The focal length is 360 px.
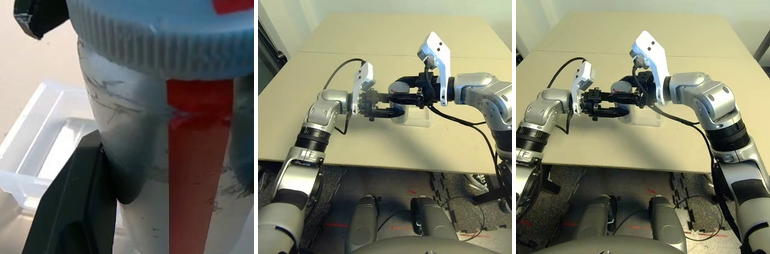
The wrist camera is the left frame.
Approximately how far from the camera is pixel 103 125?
89 millimetres

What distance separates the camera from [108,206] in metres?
0.102

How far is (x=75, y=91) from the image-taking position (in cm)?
32.2

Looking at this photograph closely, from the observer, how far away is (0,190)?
265 mm

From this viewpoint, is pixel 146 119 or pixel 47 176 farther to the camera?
pixel 47 176

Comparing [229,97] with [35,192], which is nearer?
[229,97]

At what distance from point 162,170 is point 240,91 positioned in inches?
1.10

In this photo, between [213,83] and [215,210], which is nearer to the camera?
[213,83]

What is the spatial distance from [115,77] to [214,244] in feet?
0.229

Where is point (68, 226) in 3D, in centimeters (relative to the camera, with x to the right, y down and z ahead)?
(-1.3, 2.2, 8.2)

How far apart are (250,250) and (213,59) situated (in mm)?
197

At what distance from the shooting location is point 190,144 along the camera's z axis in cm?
7.7

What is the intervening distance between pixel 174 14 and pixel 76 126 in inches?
9.76

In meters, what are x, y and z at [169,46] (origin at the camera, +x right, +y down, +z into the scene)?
(0.007, -0.014, 0.060)

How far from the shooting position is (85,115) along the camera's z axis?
0.310 metres

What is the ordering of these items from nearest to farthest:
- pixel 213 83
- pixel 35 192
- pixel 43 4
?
pixel 213 83, pixel 43 4, pixel 35 192

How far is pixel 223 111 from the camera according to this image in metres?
0.070

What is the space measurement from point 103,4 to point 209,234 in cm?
7.6

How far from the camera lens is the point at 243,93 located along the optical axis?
69 millimetres

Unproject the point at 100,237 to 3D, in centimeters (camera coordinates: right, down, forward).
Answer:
(-0.6, 2.7, 9.1)

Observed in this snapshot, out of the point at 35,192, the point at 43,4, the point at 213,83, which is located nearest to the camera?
the point at 213,83

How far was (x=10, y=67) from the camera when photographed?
0.361 meters

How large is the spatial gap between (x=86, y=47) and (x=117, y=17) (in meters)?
0.016
